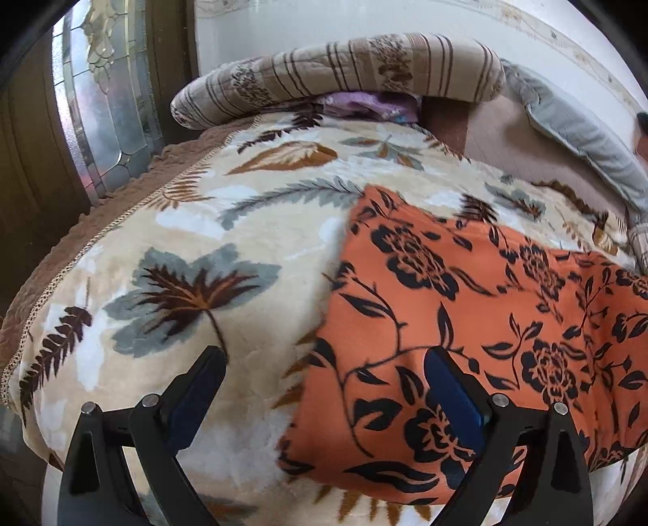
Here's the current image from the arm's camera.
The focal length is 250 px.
What depth does the camera see the spot at pixel (318, 416) at? 10 centimetres
need distance the spot at pixel (531, 304) to the spot at pixel (318, 416) 21 centimetres
Order the spot at pixel (531, 304) and the spot at pixel (303, 110) by distance to the camera: which is closest? the spot at pixel (531, 304)
Guess how far the spot at pixel (510, 308) is from the lens. 16 centimetres
Which lies at the greater depth: the spot at pixel (209, 130) or the spot at pixel (303, 465)? the spot at pixel (209, 130)
what depth is the spot at pixel (227, 204) at 28 centimetres
distance the spot at pixel (303, 465) and the spot at pixel (209, 130) 59 centimetres
